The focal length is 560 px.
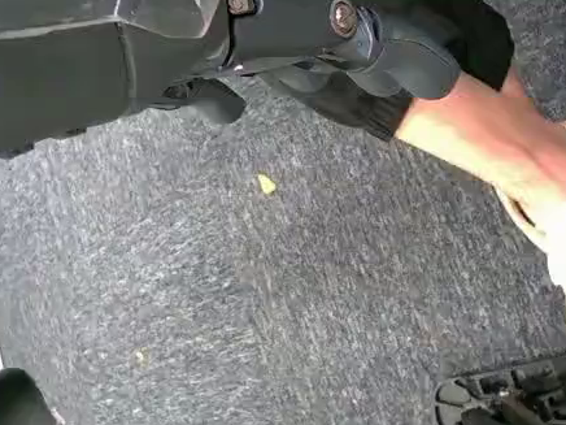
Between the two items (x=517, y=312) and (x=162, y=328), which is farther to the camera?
(x=162, y=328)

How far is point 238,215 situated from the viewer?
0.862m

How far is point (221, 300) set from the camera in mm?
895

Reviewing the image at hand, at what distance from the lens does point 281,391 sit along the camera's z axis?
32.65 inches

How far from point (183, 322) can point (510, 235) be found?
1.876 ft

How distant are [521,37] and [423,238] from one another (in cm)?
24.8

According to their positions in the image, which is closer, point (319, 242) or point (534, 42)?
point (534, 42)

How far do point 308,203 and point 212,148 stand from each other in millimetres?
204

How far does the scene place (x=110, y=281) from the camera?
107.8 cm

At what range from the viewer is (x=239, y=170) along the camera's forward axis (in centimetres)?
85.4

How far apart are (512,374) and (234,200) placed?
46.9cm

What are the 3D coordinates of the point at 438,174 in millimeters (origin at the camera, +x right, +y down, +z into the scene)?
(184, -44, 653)

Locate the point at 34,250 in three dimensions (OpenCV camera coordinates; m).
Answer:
(-0.538, 0.083, 1.245)

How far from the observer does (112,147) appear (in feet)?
3.449

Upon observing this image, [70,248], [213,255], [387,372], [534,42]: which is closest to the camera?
[534,42]

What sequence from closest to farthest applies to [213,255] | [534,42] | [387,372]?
[534,42] < [387,372] < [213,255]

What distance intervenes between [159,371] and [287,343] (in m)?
0.309

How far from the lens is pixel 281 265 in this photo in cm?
81.4

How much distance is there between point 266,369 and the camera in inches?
33.24

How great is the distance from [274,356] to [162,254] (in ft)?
0.925

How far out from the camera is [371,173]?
71.0 cm

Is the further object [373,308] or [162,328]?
[162,328]

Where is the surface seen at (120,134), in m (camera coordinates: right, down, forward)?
(-0.292, -0.140, 1.035)
